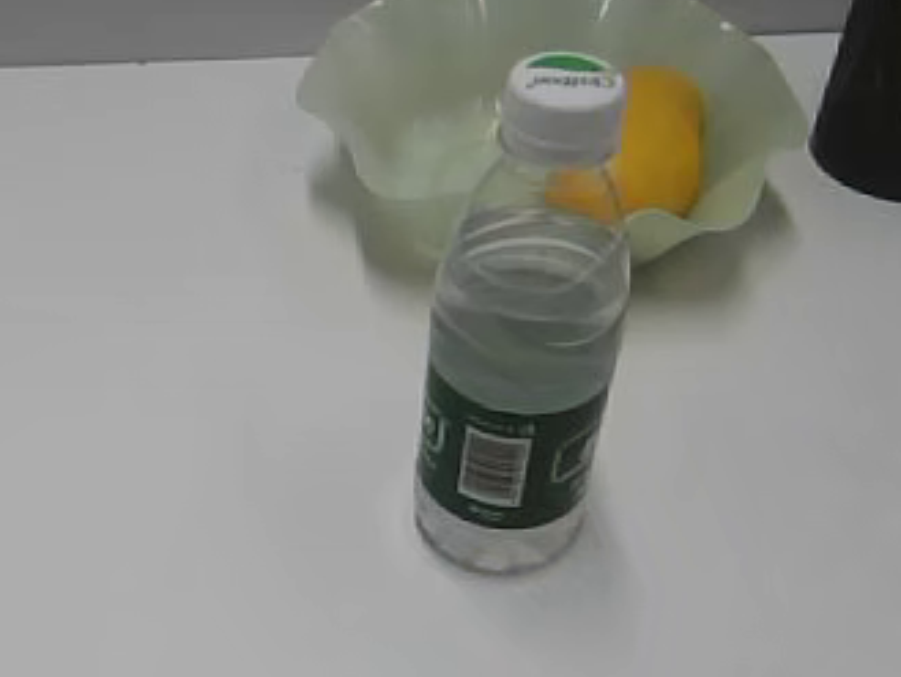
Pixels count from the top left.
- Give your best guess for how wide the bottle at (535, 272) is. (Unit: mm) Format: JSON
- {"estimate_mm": 55}
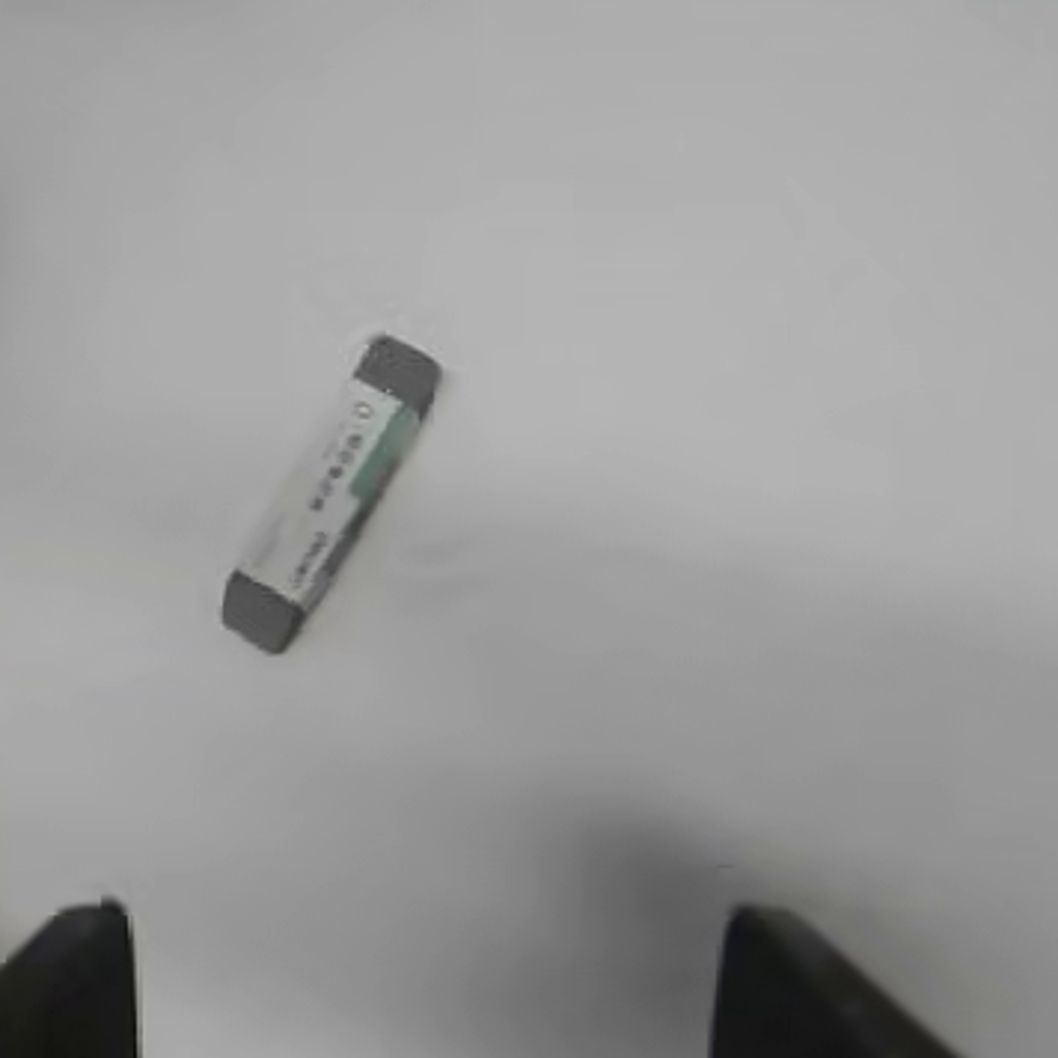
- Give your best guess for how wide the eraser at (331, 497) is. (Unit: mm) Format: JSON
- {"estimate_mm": 17}
